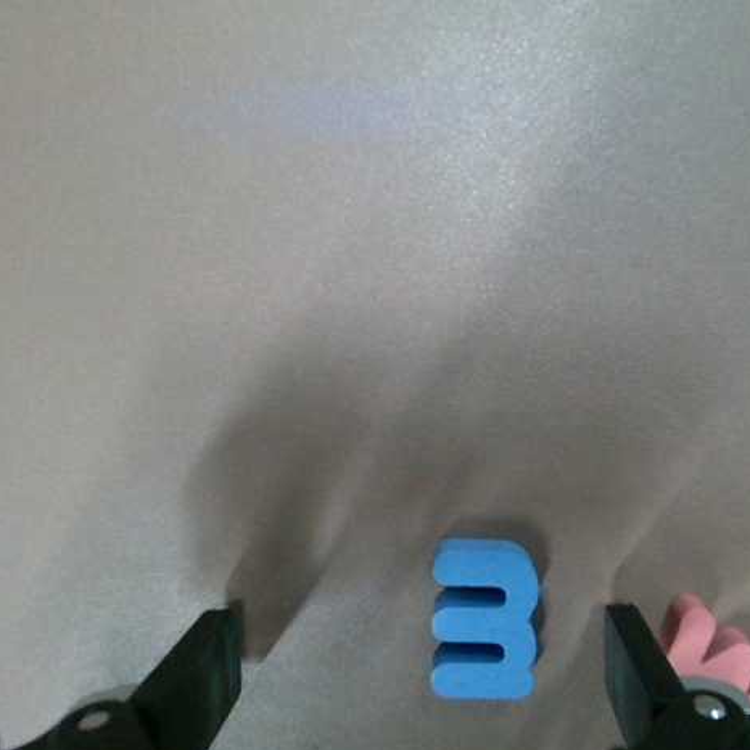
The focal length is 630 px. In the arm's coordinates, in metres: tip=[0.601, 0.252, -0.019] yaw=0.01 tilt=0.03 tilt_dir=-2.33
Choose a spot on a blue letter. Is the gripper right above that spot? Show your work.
Blue letter: at (483, 622)
Going straight down, the gripper lands at: (422, 615)
Gap right in the image: about 0.016 m
Gap up in the image: about 0.009 m
Image right, in the arm's axes = (cos(yaw), sin(yaw)) = (cos(0.01), sin(0.01)) = (1.000, 0.010)
Image up, in the arm's axes = (-sin(yaw), cos(yaw)) = (-0.010, 1.000)
Move = gap right * image right + gap up * image up = 0.016 * (1.000, 0.010) + 0.009 * (-0.010, 1.000) = (0.016, 0.009) m
Target = tip + move = (0.601, 0.252) + (0.016, 0.009) = (0.617, 0.261) m
Length of the move = sqrt(0.016^2 + 0.009^2) = 0.018 m
Lined up (within 0.02 m)? 0.018 < 0.02, so yes
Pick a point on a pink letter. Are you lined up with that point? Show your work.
Pink letter: at (725, 652)
Going straight down, the gripper lands at: (422, 615)
Gap right in the image: about 0.071 m
Gap up in the image: about 0.001 m
Image right, in the arm's axes = (cos(yaw), sin(yaw)) = (cos(0.01), sin(0.01)) = (1.000, 0.010)
Image up, in the arm's axes = (-sin(yaw), cos(yaw)) = (-0.010, 1.000)
Move = gap right * image right + gap up * image up = 0.071 * (1.000, 0.010) + 0.001 * (-0.010, 1.000) = (0.071, 0.002) m
Target = tip + move = (0.601, 0.252) + (0.071, 0.002) = (0.672, 0.254) m
Length of the move = sqrt(0.071^2 + 0.002^2) = 0.071 m
Lined up (within 0.02 m)? 0.071 >= 0.02, so no
